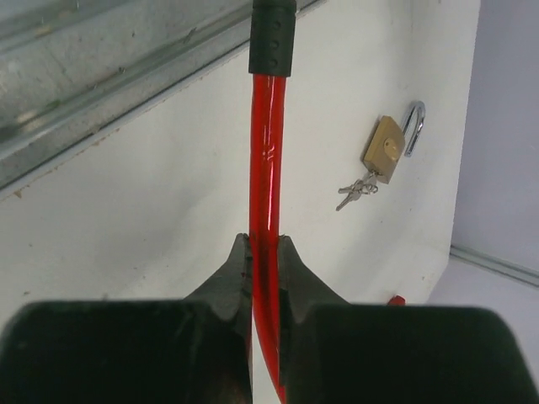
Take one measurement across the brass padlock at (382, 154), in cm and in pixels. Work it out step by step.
Actual span: about 5.4 cm
Edge pixels: (374, 173), (396, 124)
Span in the image = sqrt((396 - 374)^2 + (173 - 124)^2) = 54 px
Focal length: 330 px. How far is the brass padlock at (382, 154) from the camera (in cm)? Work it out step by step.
Distance = focal length * actual span / span in the image = 330 * 5.4 / 54 = 33.0 cm
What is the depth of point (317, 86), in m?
0.25
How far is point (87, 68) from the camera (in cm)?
14.2
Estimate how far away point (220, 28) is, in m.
0.18
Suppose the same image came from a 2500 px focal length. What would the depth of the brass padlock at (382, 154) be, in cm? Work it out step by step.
Distance = focal length * actual span / span in the image = 2500 * 5.4 / 54 = 250.0 cm
